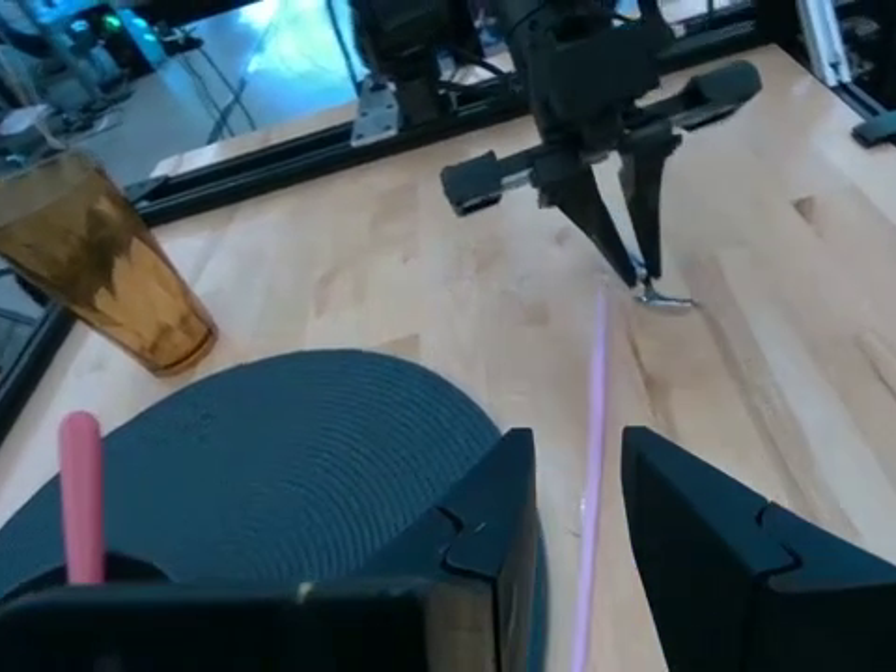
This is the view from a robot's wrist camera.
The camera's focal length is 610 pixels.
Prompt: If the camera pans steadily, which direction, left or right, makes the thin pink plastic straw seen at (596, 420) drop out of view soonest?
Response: Left.

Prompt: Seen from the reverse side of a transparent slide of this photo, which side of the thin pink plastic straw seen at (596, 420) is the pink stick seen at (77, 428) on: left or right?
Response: Right.

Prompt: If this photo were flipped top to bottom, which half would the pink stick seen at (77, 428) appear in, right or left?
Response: Left.

